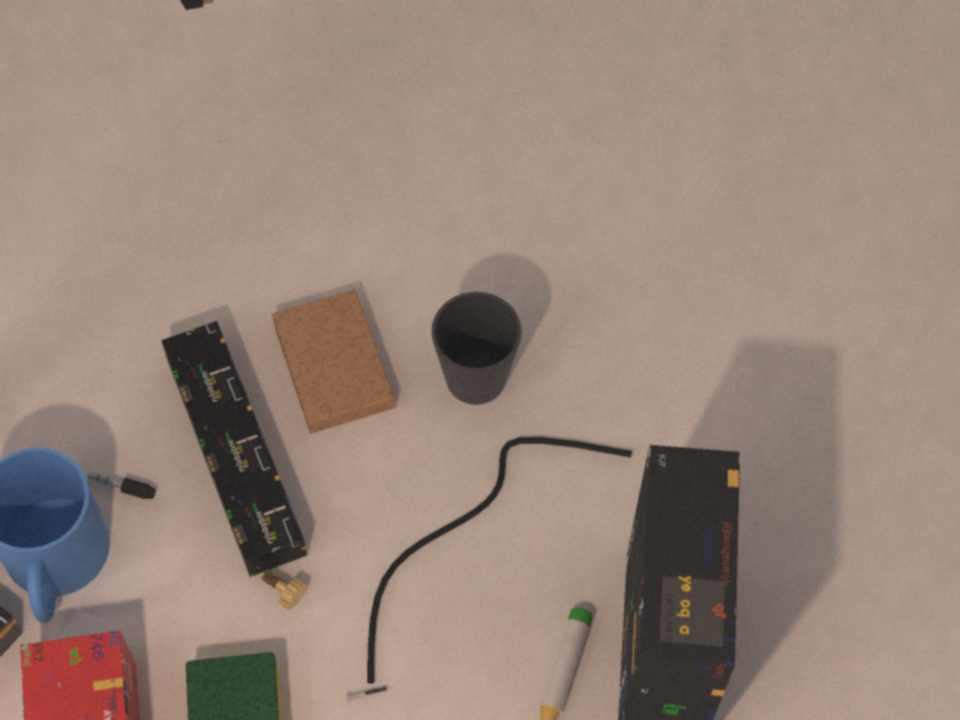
In this picture, how far from the camera is the cup at (476,344)? Answer: 1.56 meters
Depth reading at the bolt at (286,589)? Answer: 1.45 meters
How far does the camera sit from the plug at (125,485)? Answer: 1.50 meters
Camera-wise, pixel (717,690) or pixel (229,161), which is closer? Answer: pixel (717,690)
From where this photo was taken, how far away is pixel (745,576)? Answer: 1.48 meters
So is pixel (37,694) further from the camera than 2 meters, would you say? Answer: nope
From where this photo was taken, how far away is pixel (476,307)? Answer: 1.51 meters
